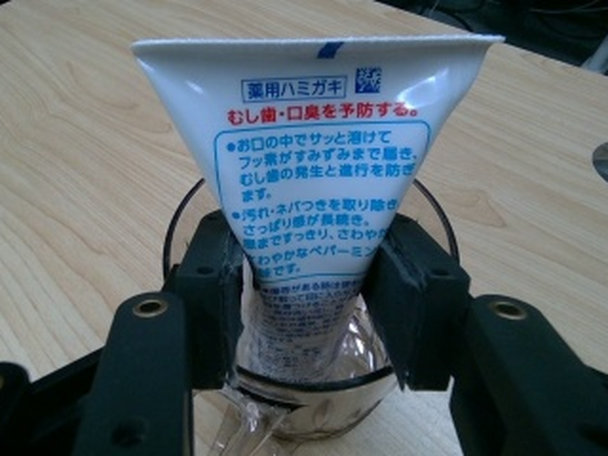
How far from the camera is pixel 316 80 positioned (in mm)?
72

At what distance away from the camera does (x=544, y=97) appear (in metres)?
0.304

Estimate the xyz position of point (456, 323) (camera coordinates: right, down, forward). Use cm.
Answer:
(2.7, 1.7, 7.7)

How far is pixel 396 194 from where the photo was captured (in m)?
0.084

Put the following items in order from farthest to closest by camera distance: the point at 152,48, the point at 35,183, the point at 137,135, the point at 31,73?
the point at 31,73
the point at 137,135
the point at 35,183
the point at 152,48

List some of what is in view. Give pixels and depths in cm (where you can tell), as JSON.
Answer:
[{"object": "toothpaste tube", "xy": [310, 179], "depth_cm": 8.0}, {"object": "clear glass", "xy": [187, 215]}]

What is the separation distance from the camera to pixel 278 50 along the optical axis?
68mm

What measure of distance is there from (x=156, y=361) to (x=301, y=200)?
0.040m

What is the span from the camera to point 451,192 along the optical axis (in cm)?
25.2

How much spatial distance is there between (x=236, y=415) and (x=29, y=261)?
148 millimetres

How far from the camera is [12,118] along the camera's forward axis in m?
0.291

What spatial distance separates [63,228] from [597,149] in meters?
0.334

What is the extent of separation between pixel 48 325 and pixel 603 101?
0.376 meters

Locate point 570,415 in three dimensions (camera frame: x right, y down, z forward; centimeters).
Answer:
(3.2, 2.3, 5.3)

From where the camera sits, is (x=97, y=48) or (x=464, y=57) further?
(x=97, y=48)

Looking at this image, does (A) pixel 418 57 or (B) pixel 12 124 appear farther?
(B) pixel 12 124

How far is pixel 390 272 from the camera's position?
3.41 inches

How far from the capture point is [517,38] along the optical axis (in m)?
1.529
